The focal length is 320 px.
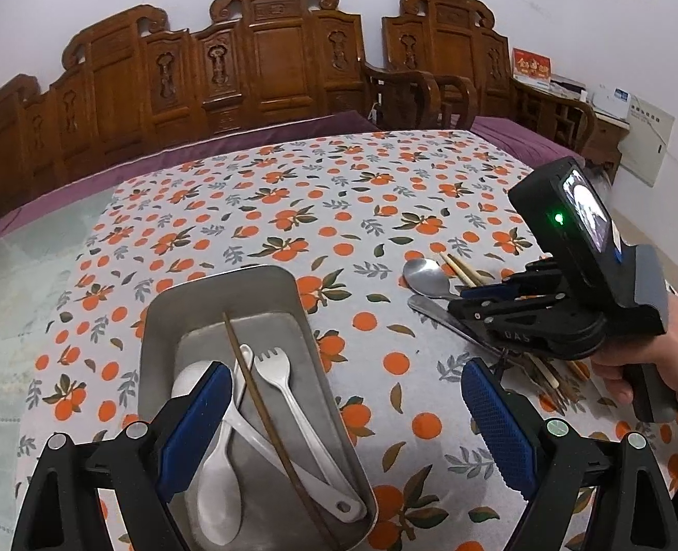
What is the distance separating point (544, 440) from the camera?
64 millimetres

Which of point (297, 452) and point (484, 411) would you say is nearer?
point (484, 411)

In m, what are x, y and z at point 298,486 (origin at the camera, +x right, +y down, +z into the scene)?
(-0.026, 0.132, 0.167)

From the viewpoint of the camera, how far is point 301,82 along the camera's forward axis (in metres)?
1.102

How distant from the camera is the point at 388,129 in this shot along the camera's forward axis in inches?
39.49

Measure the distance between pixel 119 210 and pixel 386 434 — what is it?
549 mm

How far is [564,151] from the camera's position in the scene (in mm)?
943

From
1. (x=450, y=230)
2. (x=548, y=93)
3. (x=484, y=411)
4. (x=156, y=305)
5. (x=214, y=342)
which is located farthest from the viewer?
(x=548, y=93)

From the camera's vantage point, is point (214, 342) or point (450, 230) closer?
point (214, 342)

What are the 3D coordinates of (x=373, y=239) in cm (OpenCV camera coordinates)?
(3.9, -4.1, 36.2)

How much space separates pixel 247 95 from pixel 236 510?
1.295m

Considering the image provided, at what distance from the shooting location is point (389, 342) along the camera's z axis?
25.7 cm

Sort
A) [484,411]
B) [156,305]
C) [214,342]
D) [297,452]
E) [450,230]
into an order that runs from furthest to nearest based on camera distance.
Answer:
[450,230], [214,342], [156,305], [297,452], [484,411]

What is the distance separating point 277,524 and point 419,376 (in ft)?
0.495

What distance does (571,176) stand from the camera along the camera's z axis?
15.2 centimetres

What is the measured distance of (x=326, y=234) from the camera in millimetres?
374

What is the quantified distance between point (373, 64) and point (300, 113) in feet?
1.356

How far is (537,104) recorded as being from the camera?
1.132 metres

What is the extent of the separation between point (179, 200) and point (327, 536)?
19.62 inches

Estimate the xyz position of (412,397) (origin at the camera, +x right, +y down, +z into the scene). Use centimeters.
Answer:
(5.4, 9.0, 21.9)

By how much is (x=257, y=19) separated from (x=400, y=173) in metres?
1.052

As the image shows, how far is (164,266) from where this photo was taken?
340 millimetres
